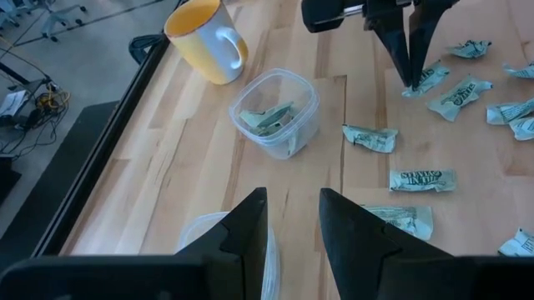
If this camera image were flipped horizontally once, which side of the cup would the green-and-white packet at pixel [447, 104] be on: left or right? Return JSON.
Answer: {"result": "left"}
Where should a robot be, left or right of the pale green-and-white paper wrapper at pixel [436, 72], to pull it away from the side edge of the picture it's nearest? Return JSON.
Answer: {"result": "left"}
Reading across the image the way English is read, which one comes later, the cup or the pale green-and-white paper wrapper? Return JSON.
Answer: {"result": "the pale green-and-white paper wrapper"}
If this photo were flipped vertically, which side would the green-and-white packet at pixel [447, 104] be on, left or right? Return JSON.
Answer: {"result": "right"}
